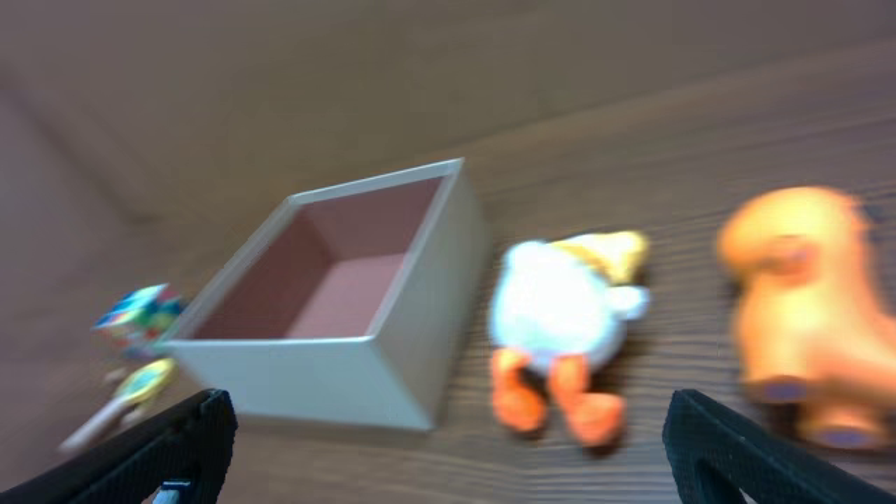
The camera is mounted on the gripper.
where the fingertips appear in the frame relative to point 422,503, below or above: Above.
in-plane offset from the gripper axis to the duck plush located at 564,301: Right 66 mm and down 59 mm.
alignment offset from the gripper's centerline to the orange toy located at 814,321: Right 154 mm and down 34 mm.
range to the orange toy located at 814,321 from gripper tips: 181 mm.
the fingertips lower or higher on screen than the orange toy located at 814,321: Lower.
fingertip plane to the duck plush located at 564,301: 145 mm.
